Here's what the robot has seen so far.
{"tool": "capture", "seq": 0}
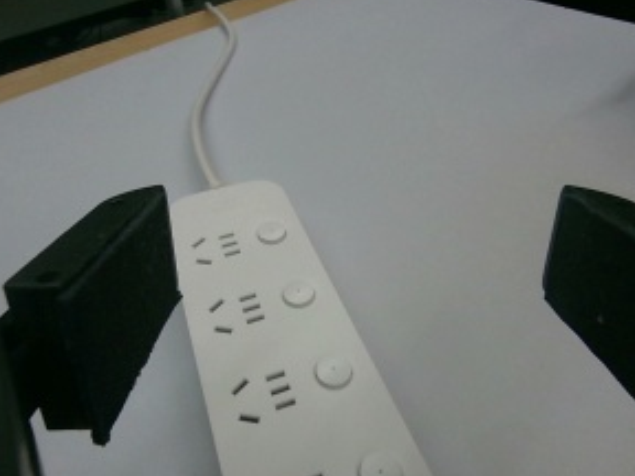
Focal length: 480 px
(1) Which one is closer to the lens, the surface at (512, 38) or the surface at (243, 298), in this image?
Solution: the surface at (243, 298)
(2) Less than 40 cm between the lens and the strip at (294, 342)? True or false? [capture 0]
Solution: true
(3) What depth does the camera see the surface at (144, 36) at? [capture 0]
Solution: about 55.3 cm
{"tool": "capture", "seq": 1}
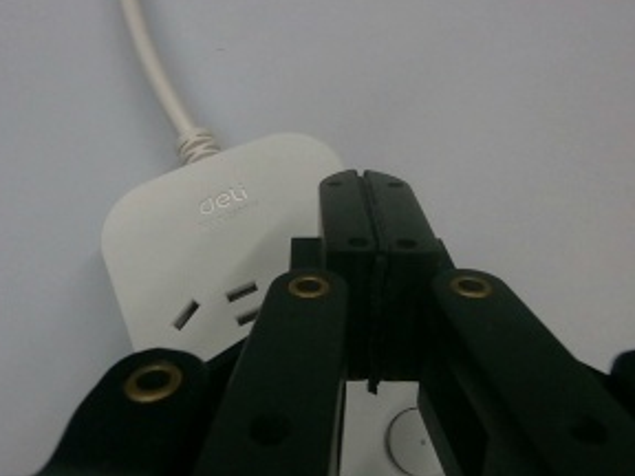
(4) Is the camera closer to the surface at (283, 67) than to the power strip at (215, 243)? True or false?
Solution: false
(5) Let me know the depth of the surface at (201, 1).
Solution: about 20.4 cm
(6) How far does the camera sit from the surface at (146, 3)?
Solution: about 20.3 cm
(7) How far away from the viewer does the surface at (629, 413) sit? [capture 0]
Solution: about 20.8 cm
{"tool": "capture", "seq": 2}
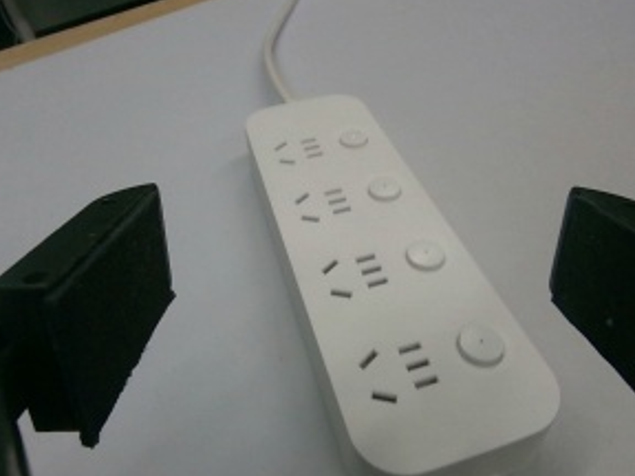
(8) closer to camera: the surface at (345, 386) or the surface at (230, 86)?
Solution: the surface at (345, 386)
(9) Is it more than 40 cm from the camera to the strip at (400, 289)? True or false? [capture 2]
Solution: false
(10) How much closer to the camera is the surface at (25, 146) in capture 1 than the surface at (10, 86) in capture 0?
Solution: 28.9 cm
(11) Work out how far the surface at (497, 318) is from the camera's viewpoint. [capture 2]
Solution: about 16.6 cm
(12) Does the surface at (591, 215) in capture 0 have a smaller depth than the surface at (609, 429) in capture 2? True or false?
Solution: true
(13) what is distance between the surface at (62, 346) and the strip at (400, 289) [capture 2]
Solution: about 12.8 cm
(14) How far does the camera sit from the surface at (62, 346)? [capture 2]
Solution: about 6.9 cm
